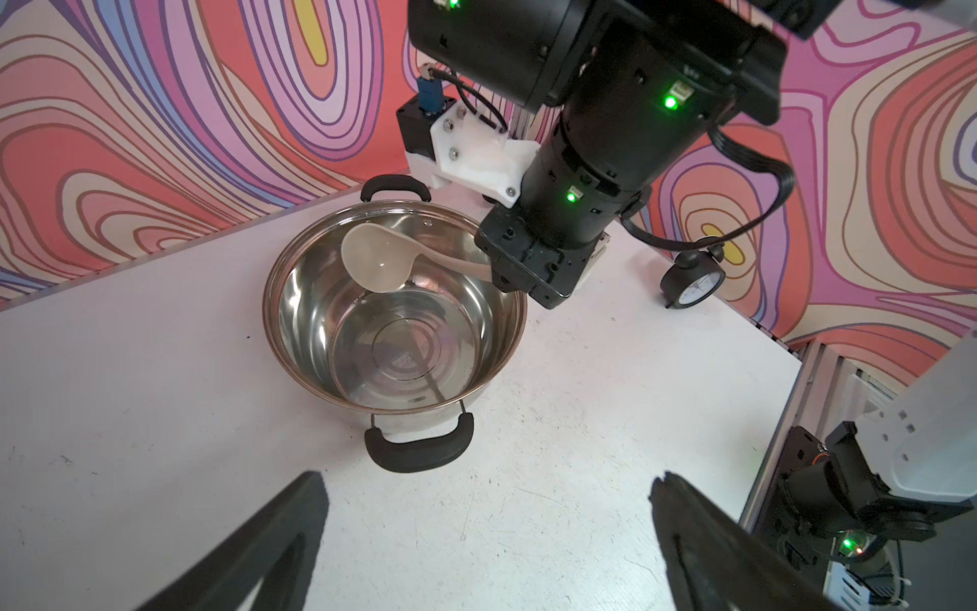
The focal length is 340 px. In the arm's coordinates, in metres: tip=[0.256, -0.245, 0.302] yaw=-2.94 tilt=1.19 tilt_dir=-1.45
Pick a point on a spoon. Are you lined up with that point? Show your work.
Spoon: pixel (370, 261)
Going straight down, the gripper lands at: (434, 578)
Gap right in the picture ~ -0.114 m
Gap up in the picture ~ 0.293 m
Picture right, in the arm's axes = (cos(yaw), sin(yaw)) = (cos(-2.94), sin(-2.94)) = (-0.980, -0.200)
Picture up, in the arm's axes = (-sin(yaw), cos(yaw)) = (0.200, -0.980)
Move = gap right * picture right + gap up * picture up = -0.114 * (-0.980, -0.200) + 0.293 * (0.200, -0.980) = (0.170, -0.264) m
Target = tip + move = (0.256, -0.245) + (0.170, -0.264) = (0.426, -0.509) m
Length of the move = sqrt(0.170**2 + (-0.264)**2) = 0.314 m
Lined up (within 0.02 m)? 0.314 >= 0.02, so no
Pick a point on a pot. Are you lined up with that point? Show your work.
Pot: pixel (295, 316)
Going straight down, the gripper lands at: (434, 578)
Gap right in the picture ~ -0.159 m
Gap up in the picture ~ 0.186 m
Picture right, in the arm's axes = (cos(yaw), sin(yaw)) = (cos(-2.94), sin(-2.94)) = (-0.980, -0.200)
Picture up, in the arm's axes = (-sin(yaw), cos(yaw)) = (0.200, -0.980)
Move = gap right * picture right + gap up * picture up = -0.159 * (-0.980, -0.200) + 0.186 * (0.200, -0.980) = (0.193, -0.150) m
Target = tip + move = (0.256, -0.245) + (0.193, -0.150) = (0.449, -0.395) m
Length of the move = sqrt(0.193**2 + (-0.150)**2) = 0.244 m
Lined up (within 0.02 m)? 0.244 >= 0.02, so no
